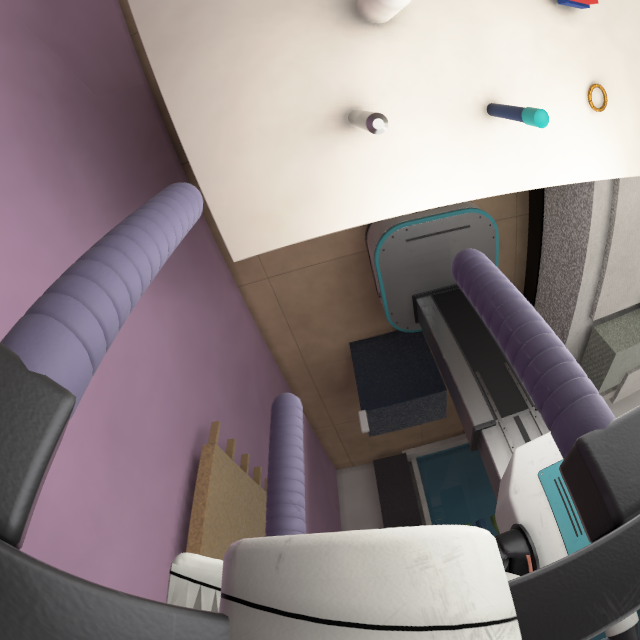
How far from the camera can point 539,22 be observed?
0.930 feet

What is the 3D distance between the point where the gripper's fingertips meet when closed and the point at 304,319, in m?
1.463

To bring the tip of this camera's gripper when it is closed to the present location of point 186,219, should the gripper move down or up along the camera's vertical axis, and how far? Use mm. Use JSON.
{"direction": "up", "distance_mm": 20}

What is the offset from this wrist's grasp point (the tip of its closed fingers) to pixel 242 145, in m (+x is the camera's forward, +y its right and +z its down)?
(0.282, -0.110, -0.243)

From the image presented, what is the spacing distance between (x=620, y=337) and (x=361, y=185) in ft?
4.197

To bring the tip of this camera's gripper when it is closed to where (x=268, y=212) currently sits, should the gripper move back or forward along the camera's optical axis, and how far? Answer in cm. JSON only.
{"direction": "forward", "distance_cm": 35.0}

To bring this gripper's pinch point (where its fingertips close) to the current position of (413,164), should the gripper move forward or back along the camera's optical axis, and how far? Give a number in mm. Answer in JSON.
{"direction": "forward", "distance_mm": 311}

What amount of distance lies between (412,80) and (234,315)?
114.2 cm

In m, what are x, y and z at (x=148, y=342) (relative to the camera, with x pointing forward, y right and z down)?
(0.732, -0.421, 0.055)

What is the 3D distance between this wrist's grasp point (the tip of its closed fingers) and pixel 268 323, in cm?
148.6

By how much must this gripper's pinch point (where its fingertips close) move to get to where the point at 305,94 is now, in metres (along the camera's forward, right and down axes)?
(0.242, -0.018, -0.303)

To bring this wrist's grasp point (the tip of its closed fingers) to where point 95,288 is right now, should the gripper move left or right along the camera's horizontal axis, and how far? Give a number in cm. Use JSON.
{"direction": "left", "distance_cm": 3.8}

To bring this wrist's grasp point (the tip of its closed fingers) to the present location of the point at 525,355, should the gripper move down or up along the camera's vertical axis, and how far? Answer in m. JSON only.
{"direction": "down", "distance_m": 0.020}

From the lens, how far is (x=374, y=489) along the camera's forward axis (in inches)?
92.73

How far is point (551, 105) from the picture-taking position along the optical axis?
1.225 ft

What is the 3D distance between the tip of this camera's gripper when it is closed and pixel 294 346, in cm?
157.8

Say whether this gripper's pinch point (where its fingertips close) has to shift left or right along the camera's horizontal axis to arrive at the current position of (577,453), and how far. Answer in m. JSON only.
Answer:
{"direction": "right", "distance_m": 0.059}

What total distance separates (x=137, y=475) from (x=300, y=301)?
43.34 inches

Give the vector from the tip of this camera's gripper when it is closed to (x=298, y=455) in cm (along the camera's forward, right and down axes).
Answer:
(0.2, -0.8, 7.2)

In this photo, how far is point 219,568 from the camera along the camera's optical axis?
0.049 meters
